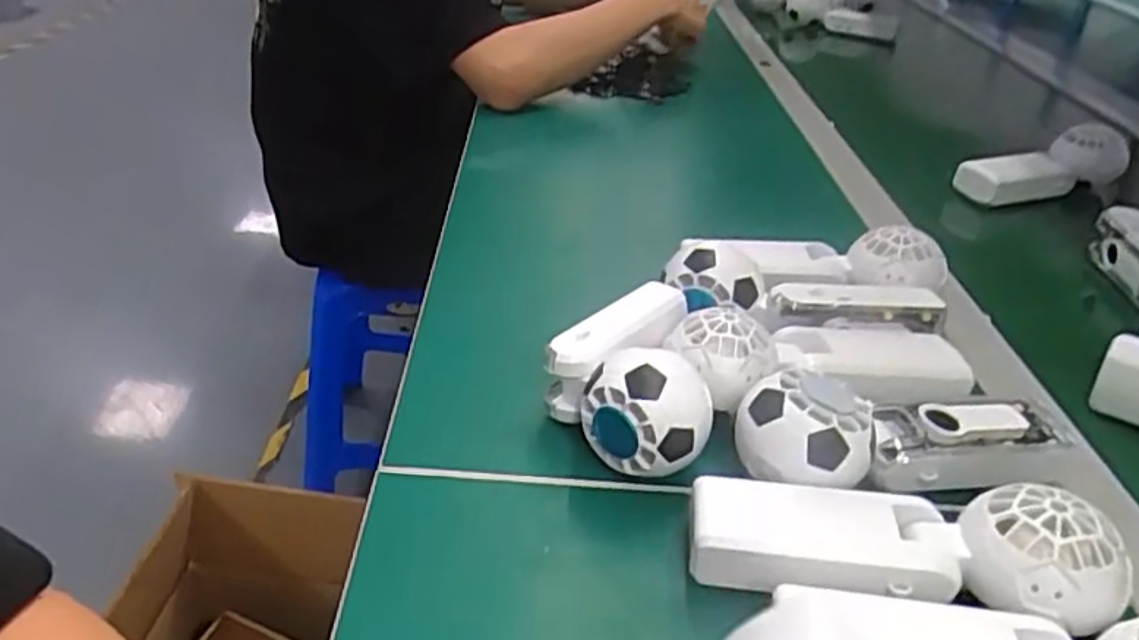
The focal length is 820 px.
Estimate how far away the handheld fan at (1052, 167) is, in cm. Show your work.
Edge pixels: (952, 187), (1129, 146)
True size ≈ 17.0 cm
Size in the image = √((1129 − 952)² + (187 − 146)²) = 182 px
Depth = focal length × true size ÷ size in the image = 820 × 17.0 ÷ 182 = 76.6 cm
